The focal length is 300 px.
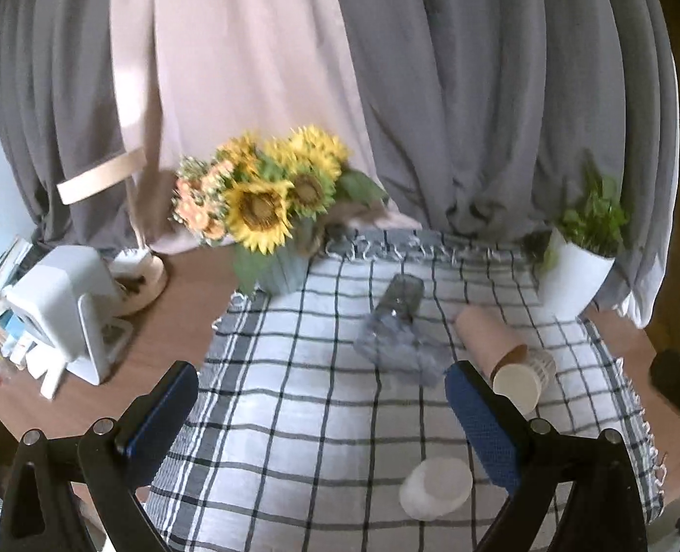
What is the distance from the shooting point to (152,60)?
393 mm

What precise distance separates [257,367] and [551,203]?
669mm

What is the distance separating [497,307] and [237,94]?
0.597 m

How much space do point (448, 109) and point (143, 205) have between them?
0.685 metres

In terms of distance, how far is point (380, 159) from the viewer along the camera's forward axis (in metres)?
0.588

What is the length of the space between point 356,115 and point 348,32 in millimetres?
174

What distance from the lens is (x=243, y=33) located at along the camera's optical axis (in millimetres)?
373

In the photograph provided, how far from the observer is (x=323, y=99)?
17.70 inches

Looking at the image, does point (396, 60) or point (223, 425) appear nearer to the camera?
point (223, 425)

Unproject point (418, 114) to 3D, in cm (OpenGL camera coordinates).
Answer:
(13.6, 27.1, -44.7)

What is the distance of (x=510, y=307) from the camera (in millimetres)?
493

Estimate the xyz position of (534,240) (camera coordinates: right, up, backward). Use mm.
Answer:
(438, 79, -573)

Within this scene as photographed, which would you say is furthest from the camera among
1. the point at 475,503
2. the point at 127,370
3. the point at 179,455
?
the point at 127,370

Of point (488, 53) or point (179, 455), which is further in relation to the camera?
point (488, 53)

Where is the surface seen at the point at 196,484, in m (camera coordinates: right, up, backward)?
(-0.160, -0.240, -0.256)

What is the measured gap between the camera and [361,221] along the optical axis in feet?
2.092

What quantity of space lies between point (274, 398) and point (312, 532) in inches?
7.13

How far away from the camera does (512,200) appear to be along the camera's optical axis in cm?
49.0

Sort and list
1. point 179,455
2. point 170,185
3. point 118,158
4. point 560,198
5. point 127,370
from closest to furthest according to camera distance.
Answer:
1. point 179,455
2. point 118,158
3. point 127,370
4. point 560,198
5. point 170,185

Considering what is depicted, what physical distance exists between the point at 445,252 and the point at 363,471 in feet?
1.486

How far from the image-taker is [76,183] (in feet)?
1.030

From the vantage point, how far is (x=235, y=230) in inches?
14.01

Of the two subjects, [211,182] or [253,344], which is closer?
[211,182]
